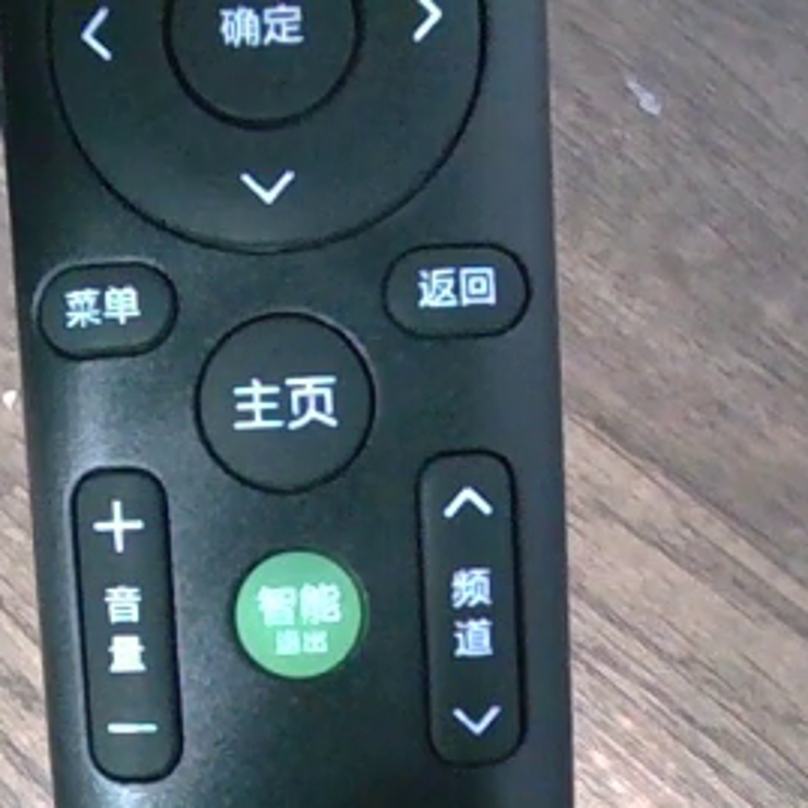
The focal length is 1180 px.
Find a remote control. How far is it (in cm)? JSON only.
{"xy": [280, 58], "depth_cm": 7.7}
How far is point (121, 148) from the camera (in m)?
0.077
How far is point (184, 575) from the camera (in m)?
0.079
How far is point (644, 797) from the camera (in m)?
0.214
